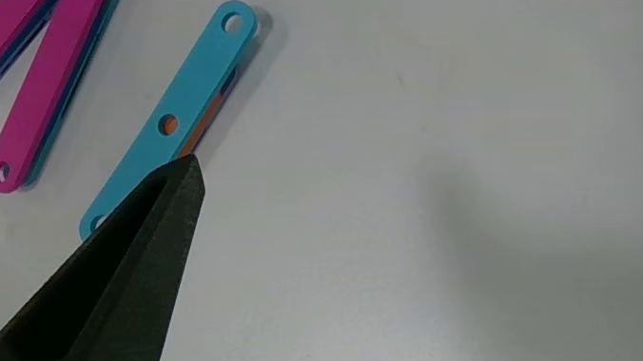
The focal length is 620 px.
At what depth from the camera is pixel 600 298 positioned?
7.94 inches

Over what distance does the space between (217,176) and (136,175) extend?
33 millimetres

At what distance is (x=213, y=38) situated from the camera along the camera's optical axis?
0.265 m

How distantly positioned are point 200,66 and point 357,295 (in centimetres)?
11.5

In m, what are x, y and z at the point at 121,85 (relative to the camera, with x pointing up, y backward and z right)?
(0.042, -0.292, -0.089)

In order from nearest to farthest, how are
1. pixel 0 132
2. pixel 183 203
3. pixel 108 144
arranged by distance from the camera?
pixel 183 203
pixel 108 144
pixel 0 132

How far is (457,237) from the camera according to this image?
224 mm

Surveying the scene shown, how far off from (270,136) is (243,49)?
0.124ft

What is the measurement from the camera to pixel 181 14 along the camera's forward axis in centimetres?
28.8

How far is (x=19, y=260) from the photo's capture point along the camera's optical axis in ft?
0.958

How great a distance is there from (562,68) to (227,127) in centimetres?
13.7

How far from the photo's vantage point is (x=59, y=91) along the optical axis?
0.290 metres

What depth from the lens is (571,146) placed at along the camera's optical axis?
216mm

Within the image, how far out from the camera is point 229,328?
0.815ft

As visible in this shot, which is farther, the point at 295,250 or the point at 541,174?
the point at 295,250

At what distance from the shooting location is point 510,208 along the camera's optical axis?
0.719 ft

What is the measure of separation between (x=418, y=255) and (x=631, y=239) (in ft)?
0.247

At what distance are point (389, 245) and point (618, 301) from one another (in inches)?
3.29

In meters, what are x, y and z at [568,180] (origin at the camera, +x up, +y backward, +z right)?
(0.000, -0.214, 0.089)

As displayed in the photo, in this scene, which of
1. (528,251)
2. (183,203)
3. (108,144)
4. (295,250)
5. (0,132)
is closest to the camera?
(183,203)

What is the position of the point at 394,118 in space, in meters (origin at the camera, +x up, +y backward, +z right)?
(0.024, -0.242, 0.029)

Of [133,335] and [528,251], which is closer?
[133,335]

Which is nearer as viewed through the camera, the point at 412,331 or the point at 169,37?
the point at 412,331
